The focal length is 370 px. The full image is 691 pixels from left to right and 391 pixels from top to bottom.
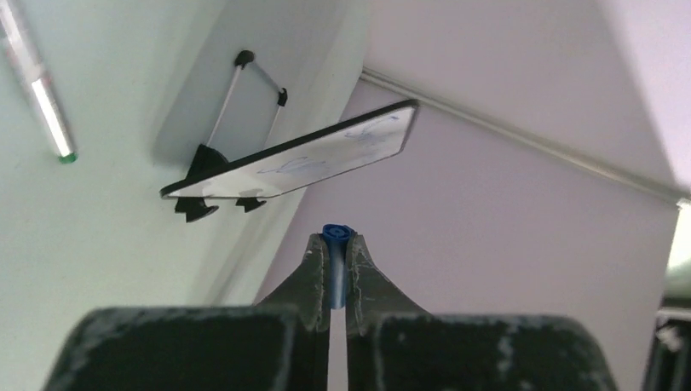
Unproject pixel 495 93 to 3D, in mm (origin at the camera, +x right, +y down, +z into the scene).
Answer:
(357, -244, 869)

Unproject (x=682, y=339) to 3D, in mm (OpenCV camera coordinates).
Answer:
(1620, 693, 1756)

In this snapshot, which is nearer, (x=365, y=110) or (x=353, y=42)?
(x=353, y=42)

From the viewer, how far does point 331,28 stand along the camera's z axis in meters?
0.588

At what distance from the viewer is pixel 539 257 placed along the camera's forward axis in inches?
35.63

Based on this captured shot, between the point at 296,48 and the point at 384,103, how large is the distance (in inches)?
22.34

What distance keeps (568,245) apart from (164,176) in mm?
938

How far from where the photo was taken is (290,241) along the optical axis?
0.921m

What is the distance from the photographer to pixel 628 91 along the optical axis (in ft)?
2.308

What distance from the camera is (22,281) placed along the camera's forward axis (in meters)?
0.215

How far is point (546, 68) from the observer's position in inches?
28.88

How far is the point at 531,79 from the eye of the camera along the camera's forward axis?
0.780 meters

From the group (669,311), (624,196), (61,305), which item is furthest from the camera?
(669,311)

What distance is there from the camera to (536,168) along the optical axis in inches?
37.68

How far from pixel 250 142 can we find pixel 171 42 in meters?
0.207

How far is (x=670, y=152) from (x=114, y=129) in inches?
41.09

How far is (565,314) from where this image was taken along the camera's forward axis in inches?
34.21

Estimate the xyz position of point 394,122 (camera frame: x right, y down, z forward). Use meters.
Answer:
(0.040, -0.059, 0.295)

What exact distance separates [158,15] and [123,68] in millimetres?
42

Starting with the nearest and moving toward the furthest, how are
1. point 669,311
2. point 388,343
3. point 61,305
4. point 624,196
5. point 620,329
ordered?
point 388,343, point 61,305, point 620,329, point 624,196, point 669,311

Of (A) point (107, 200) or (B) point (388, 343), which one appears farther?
(A) point (107, 200)

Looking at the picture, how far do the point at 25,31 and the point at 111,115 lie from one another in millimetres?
76

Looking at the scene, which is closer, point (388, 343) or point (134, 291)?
point (388, 343)
